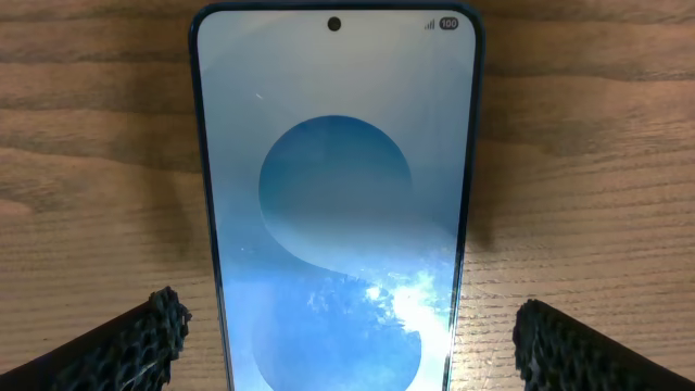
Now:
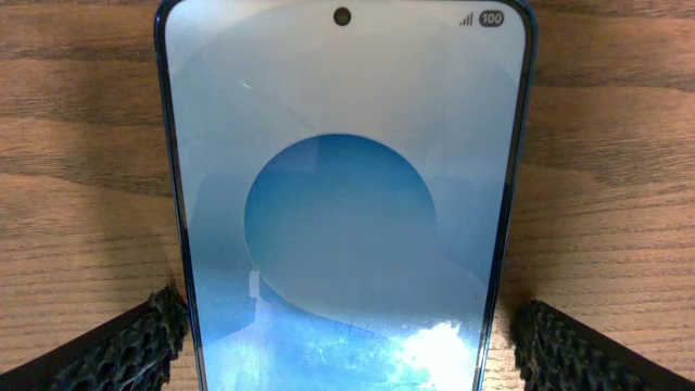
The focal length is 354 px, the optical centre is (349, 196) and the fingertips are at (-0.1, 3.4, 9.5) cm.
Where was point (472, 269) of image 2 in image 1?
[442, 224]
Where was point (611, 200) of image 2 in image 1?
[557, 169]
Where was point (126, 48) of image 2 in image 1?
[164, 52]
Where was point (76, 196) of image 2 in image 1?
[120, 173]
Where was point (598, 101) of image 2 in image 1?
[541, 88]
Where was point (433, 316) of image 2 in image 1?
[413, 265]
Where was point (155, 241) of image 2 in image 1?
[184, 211]
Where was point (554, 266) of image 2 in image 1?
[513, 226]
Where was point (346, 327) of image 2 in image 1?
[342, 276]
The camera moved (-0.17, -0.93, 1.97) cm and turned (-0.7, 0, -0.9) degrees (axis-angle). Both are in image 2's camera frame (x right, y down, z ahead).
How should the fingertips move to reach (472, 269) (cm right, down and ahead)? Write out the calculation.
Same point in image 1: (442, 224)
Lens distortion: small
Without the rotation = (442, 224) rotated by (0.7, 0, 0.9) degrees = (441, 221)
Disparity in y = 221 - 269 = -48 px
Pixels from centre = 221 - 196 = 25 px
Depth = (focal length * move down - pixels from centre * move ahead) / disparity = (354 * (-0.93) - 25 * 1.97) / (-48) = (-329.22 - 49.25) / (-48) = -378.47 / (-48) = 7.9 cm
Right of the camera = (x - centre x) * depth / focal length = (472 - 349) * 7.9 / 354 = 2.7 cm
Down from the camera = (y - centre y) * depth / focal length = (269 - 196) * 7.9 / 354 = 1.6 cm
From the fingertips = (right, down, depth) - fingertips = (2.7, 1.6, 7.9) - (-0.1, 3.4, 9.5) = (2.8, -1.8, -1.6) cm
Between the fingers? no
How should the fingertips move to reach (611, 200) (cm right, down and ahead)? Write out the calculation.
Same point in image 1: (557, 169)
Lens distortion: small
Without the rotation = (557, 169) rotated by (0.7, 0, 0.9) degrees = (558, 168)
Disparity in x = 558 - 611 = -53 px
Pixels from centre = 558 - 349 = 209 px
Depth = (focal length * move right - pixels from centre * move ahead) / disparity = (354 * (-0.17) - 209 * 1.97) / (-53) = (-60.18 - 411.73) / (-53) = -471.91 / (-53) = 8.9 cm
Right of the camera = (x - centre x) * depth / focal length = (611 - 349) * 8.9 / 354 = 6.6 cm
Down from the camera = (y - centre y) * depth / focal length = (200 - 196) * 8.9 / 354 = 0.1 cm
From the fingertips = (right, down, depth) - fingertips = (6.6, 0.1, 8.9) - (-0.1, 3.4, 9.5) = (6.7, -3.3, -0.6) cm
Between the fingers? no
